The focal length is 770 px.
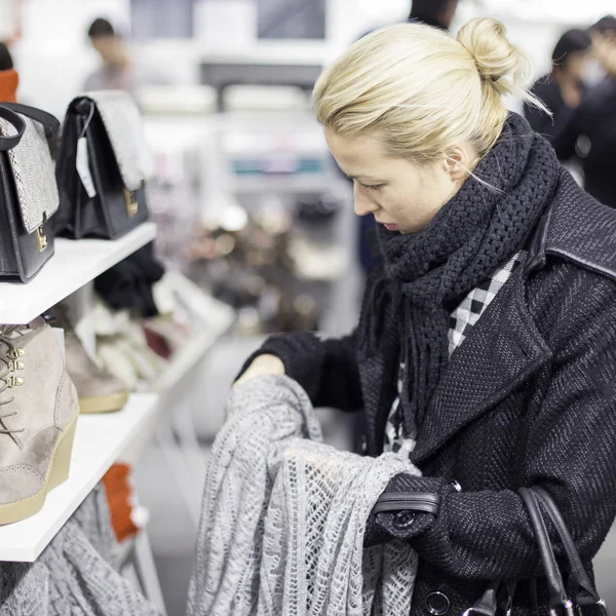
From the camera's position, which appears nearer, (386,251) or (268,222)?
(386,251)

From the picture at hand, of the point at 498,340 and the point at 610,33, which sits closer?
the point at 498,340

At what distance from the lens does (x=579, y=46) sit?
269cm

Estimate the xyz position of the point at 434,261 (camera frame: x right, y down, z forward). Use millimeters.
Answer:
(186, -69, 1134)

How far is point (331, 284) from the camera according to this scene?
3.83 meters

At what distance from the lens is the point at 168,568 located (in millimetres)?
2438

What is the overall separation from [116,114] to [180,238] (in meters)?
2.12

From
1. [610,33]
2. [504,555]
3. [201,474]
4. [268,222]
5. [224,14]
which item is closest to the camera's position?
[504,555]

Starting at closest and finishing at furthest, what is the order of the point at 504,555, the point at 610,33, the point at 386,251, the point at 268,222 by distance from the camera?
the point at 504,555, the point at 386,251, the point at 610,33, the point at 268,222

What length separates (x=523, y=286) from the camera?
106 cm

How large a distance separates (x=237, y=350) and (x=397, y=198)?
258cm

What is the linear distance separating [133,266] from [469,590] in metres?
1.15

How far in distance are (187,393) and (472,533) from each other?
1.34 metres

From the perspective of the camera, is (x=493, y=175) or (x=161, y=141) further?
(x=161, y=141)

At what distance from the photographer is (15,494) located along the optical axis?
101 centimetres

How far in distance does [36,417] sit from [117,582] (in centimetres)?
34

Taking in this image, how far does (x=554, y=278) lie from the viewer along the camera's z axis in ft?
3.43

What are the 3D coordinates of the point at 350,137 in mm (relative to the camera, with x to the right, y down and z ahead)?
(61, -245, 1106)

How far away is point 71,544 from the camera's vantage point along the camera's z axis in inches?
48.1

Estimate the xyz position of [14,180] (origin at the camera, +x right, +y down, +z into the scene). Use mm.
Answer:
(-387, -169, 1018)

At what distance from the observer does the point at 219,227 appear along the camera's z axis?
3590 millimetres

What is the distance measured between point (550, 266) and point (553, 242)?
4 cm

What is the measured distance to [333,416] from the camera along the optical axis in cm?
345
